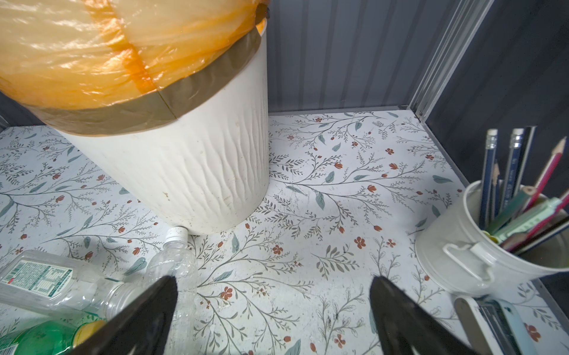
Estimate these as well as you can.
So how far away from us is the spot at pixel (313, 225) in this picture? Answer in centimeters. Answer in JSON. Answer: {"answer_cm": 32.9}
How far away from the viewer does the spot at pixel (342, 206) sit? Answer in centimeters. Answer in JSON. Answer: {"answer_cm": 34.7}
Distance of the spot at pixel (476, 143) from the lens? Answer in centimeters. Answer in JSON. Answer: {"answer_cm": 39.1}
